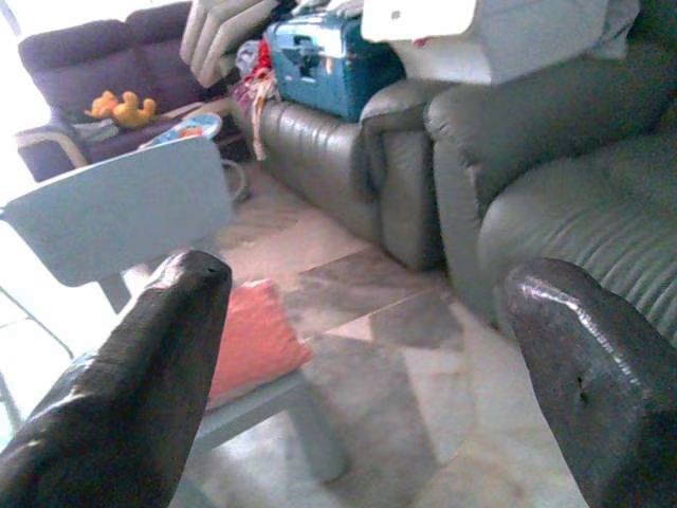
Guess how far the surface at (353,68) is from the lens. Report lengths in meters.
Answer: Somewhere near 1.074 meters.
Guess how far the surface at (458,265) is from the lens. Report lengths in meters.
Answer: Somewhere near 1.012 meters.
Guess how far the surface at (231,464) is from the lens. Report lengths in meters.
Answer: Somewhere near 0.898 meters.
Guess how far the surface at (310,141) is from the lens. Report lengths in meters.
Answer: Somewhere near 1.305 meters.
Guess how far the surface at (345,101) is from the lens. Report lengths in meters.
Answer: Somewhere near 1.155 meters.
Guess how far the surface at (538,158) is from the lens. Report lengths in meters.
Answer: Somewhere near 0.800 meters.
